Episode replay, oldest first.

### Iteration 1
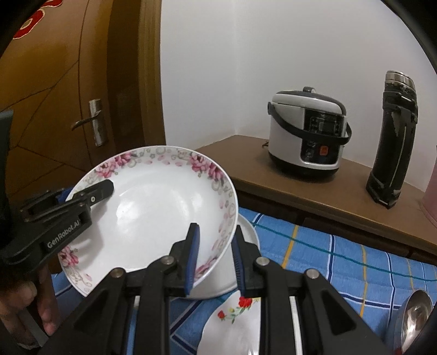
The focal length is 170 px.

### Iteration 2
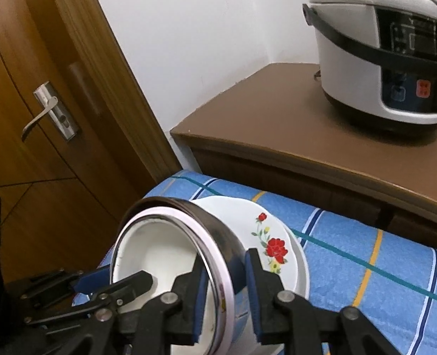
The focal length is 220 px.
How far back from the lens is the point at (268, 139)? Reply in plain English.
The camera is separated from the point at (268, 139) by 0.301 meters.
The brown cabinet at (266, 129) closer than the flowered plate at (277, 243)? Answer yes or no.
No
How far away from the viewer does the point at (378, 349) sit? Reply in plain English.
Seen from the camera, the point at (378, 349) lies at a depth of 0.039 meters.
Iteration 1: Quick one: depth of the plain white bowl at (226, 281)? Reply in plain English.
The range from the camera to the plain white bowl at (226, 281) is 0.201 meters.
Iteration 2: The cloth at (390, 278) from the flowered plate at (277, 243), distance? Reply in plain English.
Measured in 3D, the distance from the cloth at (390, 278) to the flowered plate at (277, 243) is 0.128 meters.
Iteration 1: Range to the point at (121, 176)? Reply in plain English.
The point at (121, 176) appears at a camera distance of 0.175 meters.
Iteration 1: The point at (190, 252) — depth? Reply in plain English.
As far as I can tell, the point at (190, 252) is 0.083 meters from the camera.
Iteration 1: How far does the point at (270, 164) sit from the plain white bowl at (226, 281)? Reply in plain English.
The actual distance between the plain white bowl at (226, 281) and the point at (270, 164) is close to 0.330 meters.
